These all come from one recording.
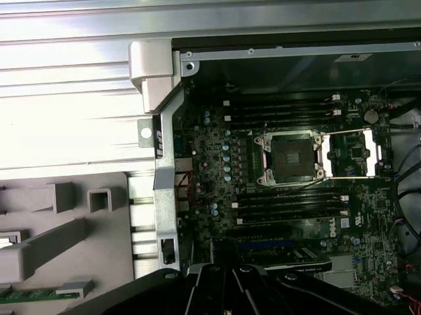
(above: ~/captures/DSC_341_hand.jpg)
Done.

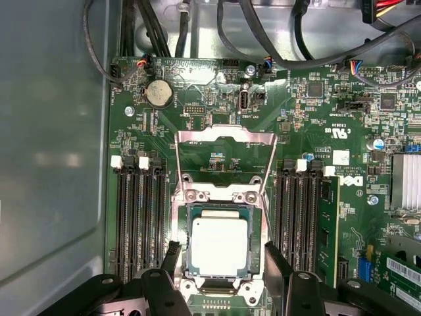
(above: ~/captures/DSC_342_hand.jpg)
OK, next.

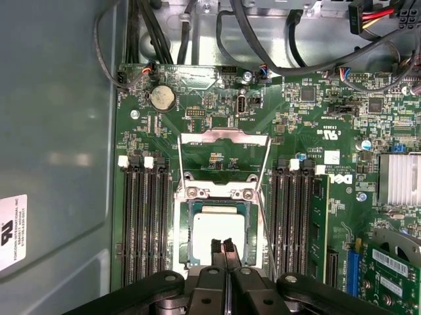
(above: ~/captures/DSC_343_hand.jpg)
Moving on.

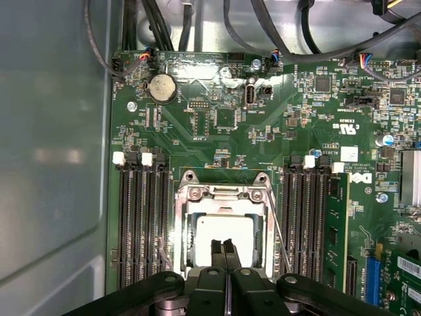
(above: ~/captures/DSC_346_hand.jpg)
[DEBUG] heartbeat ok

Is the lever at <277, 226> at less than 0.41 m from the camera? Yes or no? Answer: yes
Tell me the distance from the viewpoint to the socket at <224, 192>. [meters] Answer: approx. 0.196 m
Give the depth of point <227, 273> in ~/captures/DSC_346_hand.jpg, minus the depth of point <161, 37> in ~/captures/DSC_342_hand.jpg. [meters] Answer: -0.100 m
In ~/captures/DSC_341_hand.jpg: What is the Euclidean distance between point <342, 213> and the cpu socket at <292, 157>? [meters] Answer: approx. 0.098 m
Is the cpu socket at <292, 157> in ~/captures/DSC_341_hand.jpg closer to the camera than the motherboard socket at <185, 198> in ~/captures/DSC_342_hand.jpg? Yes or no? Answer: no
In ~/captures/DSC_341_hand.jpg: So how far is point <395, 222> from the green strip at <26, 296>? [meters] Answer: approx. 0.504 m
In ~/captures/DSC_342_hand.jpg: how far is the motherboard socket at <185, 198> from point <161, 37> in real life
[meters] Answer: approx. 0.136 m
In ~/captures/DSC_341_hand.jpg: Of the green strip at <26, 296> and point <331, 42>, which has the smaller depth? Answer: point <331, 42>
